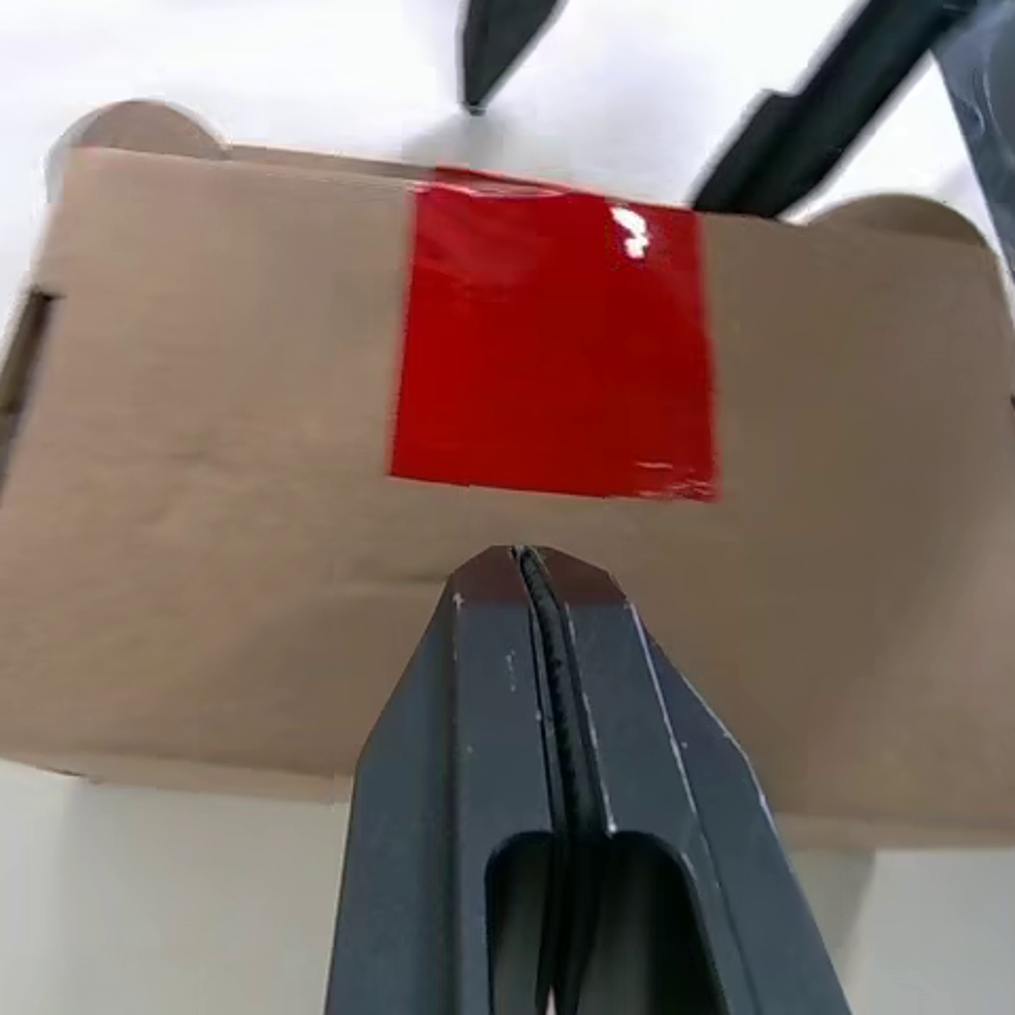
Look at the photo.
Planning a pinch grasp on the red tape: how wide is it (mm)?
41 mm
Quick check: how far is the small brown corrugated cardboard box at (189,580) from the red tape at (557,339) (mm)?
57 mm
